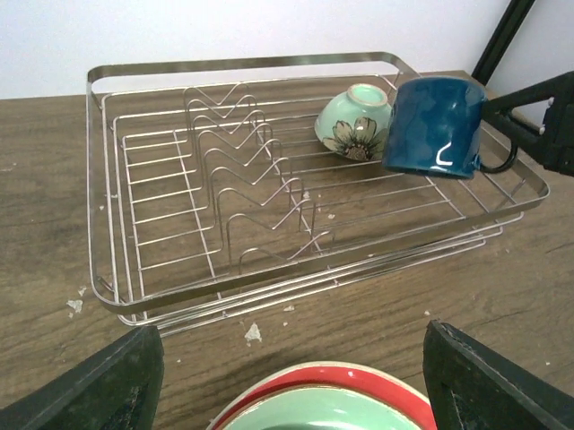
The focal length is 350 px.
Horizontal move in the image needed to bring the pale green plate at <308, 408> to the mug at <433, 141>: right.
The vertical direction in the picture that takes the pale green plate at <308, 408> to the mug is up.
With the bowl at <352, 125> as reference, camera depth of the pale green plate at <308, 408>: closer.
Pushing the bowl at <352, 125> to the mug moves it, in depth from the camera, closer
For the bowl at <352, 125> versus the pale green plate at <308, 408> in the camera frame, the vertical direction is up.
